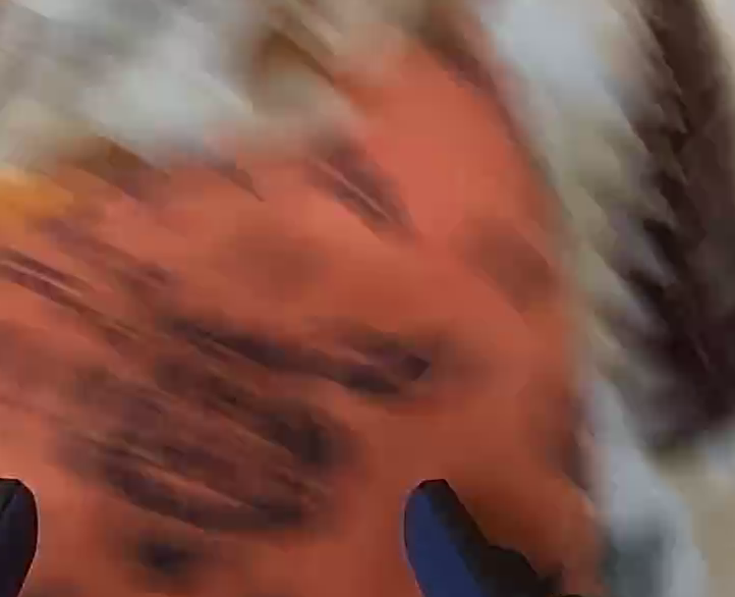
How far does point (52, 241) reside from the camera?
0.193m

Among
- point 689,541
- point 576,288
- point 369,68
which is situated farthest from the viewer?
point 369,68

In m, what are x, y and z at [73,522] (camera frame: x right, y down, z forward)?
(-0.077, 0.062, 0.148)

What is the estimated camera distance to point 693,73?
0.579 ft

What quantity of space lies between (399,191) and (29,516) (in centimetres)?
12.3

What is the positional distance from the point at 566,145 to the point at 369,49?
3.02 inches

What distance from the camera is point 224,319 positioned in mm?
166

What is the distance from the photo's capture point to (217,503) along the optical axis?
0.143m

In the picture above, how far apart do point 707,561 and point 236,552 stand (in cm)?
11.8

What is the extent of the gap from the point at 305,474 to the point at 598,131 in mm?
131

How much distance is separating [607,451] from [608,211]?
0.066 m

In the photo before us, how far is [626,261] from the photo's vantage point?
16.2 centimetres

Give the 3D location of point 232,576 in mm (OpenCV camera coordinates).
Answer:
(-29, 65, 134)

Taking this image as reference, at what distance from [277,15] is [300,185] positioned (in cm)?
10.4

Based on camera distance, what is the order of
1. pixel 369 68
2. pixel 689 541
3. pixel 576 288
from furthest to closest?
pixel 369 68
pixel 576 288
pixel 689 541

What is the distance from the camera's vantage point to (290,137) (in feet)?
0.639

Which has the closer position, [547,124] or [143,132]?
[547,124]

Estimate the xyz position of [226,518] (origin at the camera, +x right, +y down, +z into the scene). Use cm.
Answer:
(-3.2, 5.3, 14.1)

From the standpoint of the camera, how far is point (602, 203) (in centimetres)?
17.0

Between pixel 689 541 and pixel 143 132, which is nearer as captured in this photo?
pixel 689 541

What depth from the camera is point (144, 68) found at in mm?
247

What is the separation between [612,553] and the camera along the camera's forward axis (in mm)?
138

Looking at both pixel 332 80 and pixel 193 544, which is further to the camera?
pixel 332 80
